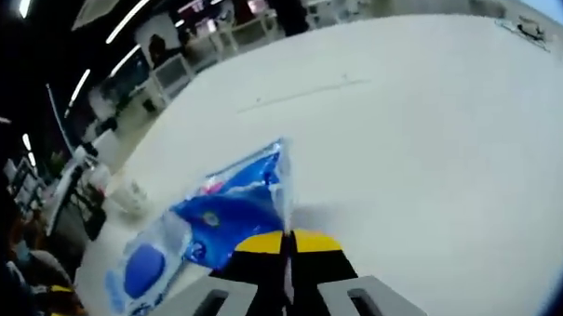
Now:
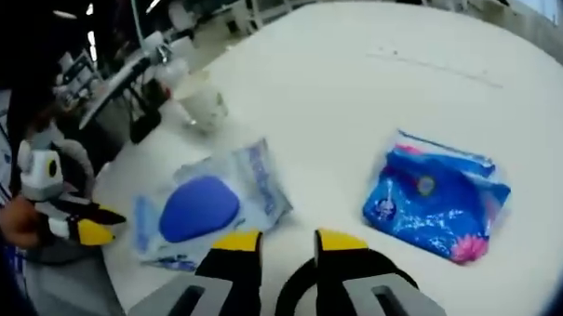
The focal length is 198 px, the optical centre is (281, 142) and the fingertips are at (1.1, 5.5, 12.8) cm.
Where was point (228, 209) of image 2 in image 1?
[158, 262]
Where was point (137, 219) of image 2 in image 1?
[110, 290]
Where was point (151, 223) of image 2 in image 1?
[120, 289]
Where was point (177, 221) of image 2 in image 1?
[134, 282]
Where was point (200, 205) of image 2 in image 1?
[144, 265]
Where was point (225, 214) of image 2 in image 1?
[158, 266]
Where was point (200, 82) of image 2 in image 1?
[119, 178]
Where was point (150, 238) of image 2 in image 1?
[122, 300]
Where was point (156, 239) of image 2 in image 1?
[126, 299]
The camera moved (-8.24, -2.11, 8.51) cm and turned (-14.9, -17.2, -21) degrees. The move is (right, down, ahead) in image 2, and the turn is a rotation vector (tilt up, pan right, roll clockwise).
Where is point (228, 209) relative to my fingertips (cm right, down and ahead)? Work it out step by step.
Match in image 1: (158, 262)
Lens distortion: too large to triangulate
Depth ≈ 17.9 cm
Right of the camera ≈ -5.2 cm
Down from the camera ≈ 6.5 cm
Offset = (right, down, depth) - fingertips = (-5.2, 6.5, 17.9) - (1.1, 5.5, 12.8) = (-6.3, 1.0, 5.1) cm
Would closing now pinch that exact spot? no
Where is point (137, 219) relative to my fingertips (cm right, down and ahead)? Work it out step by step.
Match in image 1: (110, 290)
Lens distortion: too large to triangulate
Depth ≈ 18.9 cm
Right of the camera ≈ -18.5 cm
Down from the camera ≈ 10.0 cm
Offset = (right, down, depth) - fingertips = (-18.5, 10.0, 18.9) - (1.1, 5.5, 12.8) = (-19.6, 4.5, 6.1) cm
Would closing now pinch that exact spot? no
